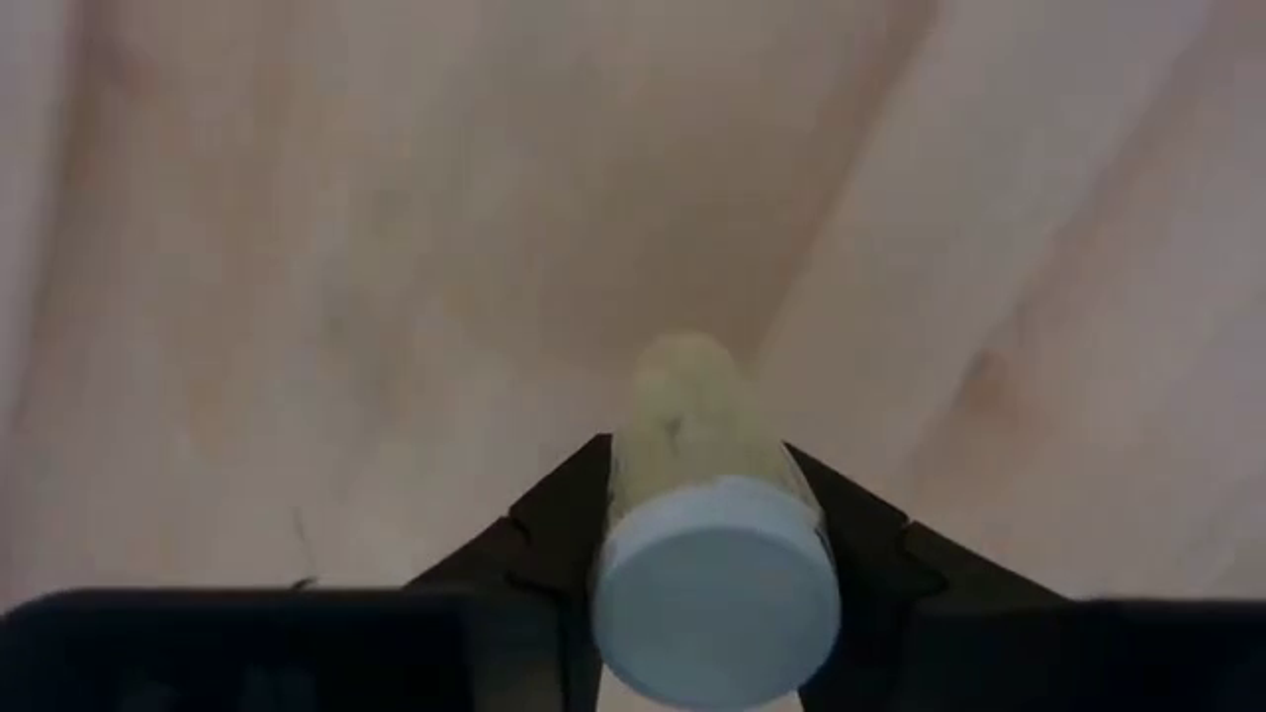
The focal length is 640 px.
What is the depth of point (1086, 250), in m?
0.14
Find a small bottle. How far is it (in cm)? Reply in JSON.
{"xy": [715, 582], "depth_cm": 7.2}
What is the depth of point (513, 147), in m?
0.12
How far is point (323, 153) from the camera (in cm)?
12.1
